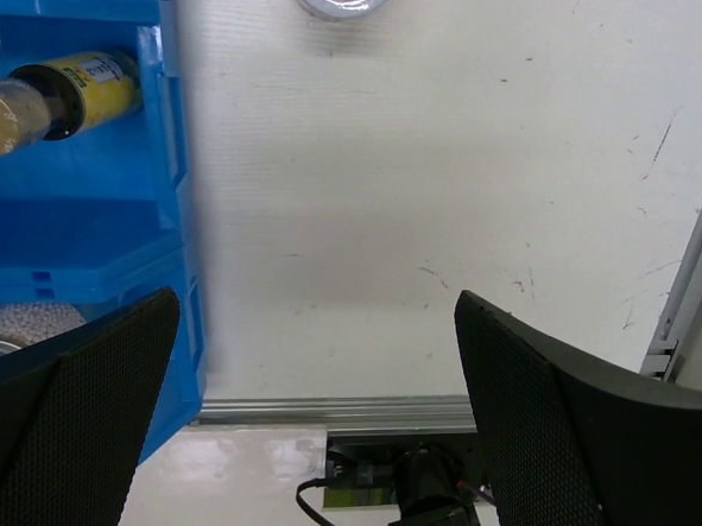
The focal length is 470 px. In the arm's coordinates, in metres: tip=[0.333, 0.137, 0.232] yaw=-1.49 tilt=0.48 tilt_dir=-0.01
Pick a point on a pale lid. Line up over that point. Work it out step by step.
Pale lid: pixel (4, 113)
Where the gripper would land: (315, 152)
Gap right in the image ≈ -0.123 m
Gap up in the image ≈ 0.050 m
Image right, in the arm's axes = (cos(yaw), sin(yaw)) = (cos(-1.49), sin(-1.49)) = (0.081, -0.997)
Image up, in the arm's axes = (-sin(yaw), cos(yaw)) = (0.997, 0.081)
Move = gap right × image right + gap up × image up = -0.123 × (0.081, -0.997) + 0.050 × (0.997, 0.081) = (0.040, 0.127) m
Target = tip + move = (0.333, 0.137) + (0.040, 0.127) = (0.373, 0.264) m
Length of the move = √(0.040² + 0.127²) = 0.133 m
Lined up to begin with (within 0.02 m)? 0.133 ≥ 0.02, so no
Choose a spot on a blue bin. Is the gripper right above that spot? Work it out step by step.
Blue bin: pixel (77, 220)
Where the gripper would land: (315, 152)
Gap right in the image ≈ -0.166 m
Gap up in the image ≈ -0.037 m
Image right, in the arm's axes = (cos(yaw), sin(yaw)) = (cos(-1.49), sin(-1.49)) = (0.081, -0.997)
Image up, in the arm's axes = (-sin(yaw), cos(yaw)) = (0.997, 0.081)
Move = gap right × image right + gap up × image up = -0.166 × (0.081, -0.997) + (-0.037) × (0.997, 0.081) = (-0.050, 0.163) m
Target = tip + move = (0.333, 0.137) + (-0.050, 0.163) = (0.283, 0.300) m
Length of the move = √((-0.050)² + 0.163²) = 0.170 m
Lined up (within 0.02 m)? 0.170 ≥ 0.02, so no
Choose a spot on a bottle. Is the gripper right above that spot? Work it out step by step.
Bottle: pixel (56, 99)
Where the gripper would land: (315, 152)
Gap right in the image ≈ -0.120 m
Gap up in the image ≈ 0.052 m
Image right, in the arm's axes = (cos(yaw), sin(yaw)) = (cos(-1.49), sin(-1.49)) = (0.081, -0.997)
Image up, in the arm's axes = (-sin(yaw), cos(yaw)) = (0.997, 0.081)
Move = gap right × image right + gap up × image up = -0.120 × (0.081, -0.997) + 0.052 × (0.997, 0.081) = (0.042, 0.124) m
Target = tip + move = (0.333, 0.137) + (0.042, 0.124) = (0.375, 0.261) m
Length of the move = √(0.042² + 0.124²) = 0.131 m
Lined up (within 0.02 m)? 0.131 ≥ 0.02, so no
